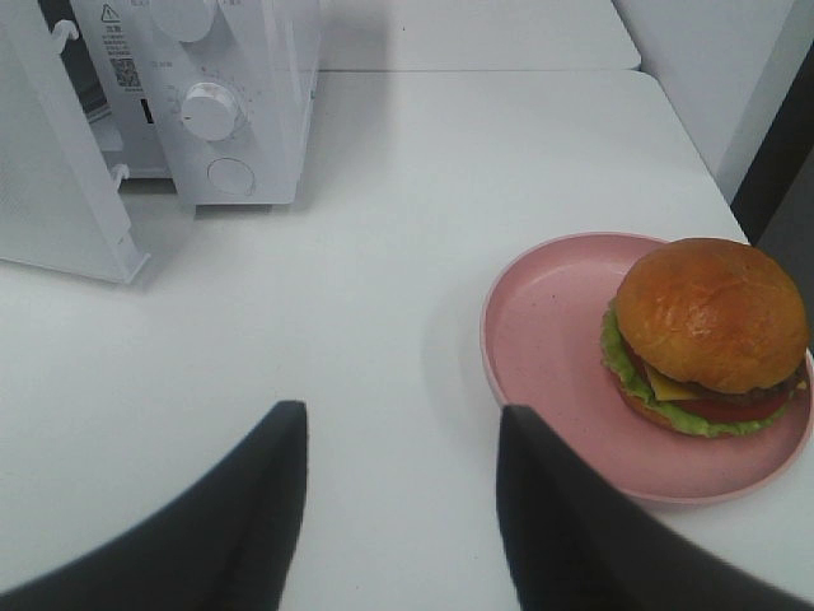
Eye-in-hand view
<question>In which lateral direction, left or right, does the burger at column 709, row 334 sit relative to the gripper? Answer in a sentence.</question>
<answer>With the gripper as reference, the burger at column 709, row 334 sits to the right.</answer>
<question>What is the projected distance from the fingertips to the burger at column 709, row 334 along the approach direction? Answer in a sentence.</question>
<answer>Along where the gripper points, the separation between its tips and the burger at column 709, row 334 is 0.197m.</answer>
